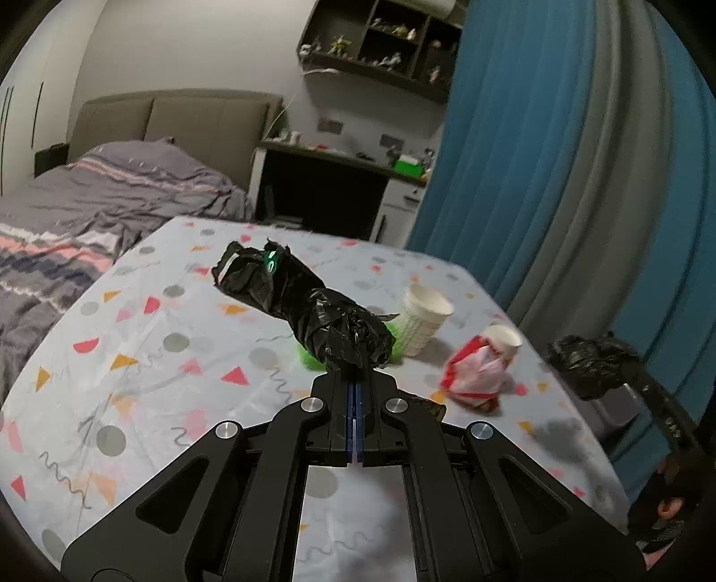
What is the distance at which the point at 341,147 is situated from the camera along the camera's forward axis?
1772 mm

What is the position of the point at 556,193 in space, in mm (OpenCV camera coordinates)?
(547, -251, 560)

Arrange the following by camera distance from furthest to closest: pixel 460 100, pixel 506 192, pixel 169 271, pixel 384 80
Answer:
pixel 384 80
pixel 460 100
pixel 506 192
pixel 169 271

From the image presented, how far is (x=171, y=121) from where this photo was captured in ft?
4.079

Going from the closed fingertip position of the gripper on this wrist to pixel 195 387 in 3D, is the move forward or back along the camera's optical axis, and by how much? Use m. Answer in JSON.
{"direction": "forward", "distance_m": 0.088}

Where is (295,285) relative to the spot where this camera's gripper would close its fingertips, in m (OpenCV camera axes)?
(-0.030, -0.035, 0.007)

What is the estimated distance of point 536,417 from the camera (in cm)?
29.3

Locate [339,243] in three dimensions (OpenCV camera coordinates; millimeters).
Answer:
(-35, -100, 643)

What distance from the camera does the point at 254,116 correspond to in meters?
1.365

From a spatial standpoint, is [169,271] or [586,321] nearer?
[169,271]

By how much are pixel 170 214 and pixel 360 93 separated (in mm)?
1500

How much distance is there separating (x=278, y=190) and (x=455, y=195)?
1085 millimetres

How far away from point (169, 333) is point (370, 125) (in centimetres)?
190.8

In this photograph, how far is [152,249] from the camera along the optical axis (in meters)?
0.395

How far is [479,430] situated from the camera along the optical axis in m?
0.067

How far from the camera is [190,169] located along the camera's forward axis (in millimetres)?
1247

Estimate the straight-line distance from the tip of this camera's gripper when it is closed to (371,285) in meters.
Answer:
0.371

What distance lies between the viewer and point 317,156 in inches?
50.72

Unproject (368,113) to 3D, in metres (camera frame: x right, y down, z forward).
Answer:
(0.097, -1.221, 1.656)

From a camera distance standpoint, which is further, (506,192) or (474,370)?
(506,192)

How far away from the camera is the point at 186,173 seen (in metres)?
1.227

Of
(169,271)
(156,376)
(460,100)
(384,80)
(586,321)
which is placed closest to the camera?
(156,376)

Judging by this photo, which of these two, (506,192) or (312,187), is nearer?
(506,192)

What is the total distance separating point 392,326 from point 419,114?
1922mm

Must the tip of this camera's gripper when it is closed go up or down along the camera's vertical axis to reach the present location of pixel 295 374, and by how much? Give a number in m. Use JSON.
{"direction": "down", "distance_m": 0.060}

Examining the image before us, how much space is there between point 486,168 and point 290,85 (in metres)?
1.434

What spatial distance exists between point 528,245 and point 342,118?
5.153ft
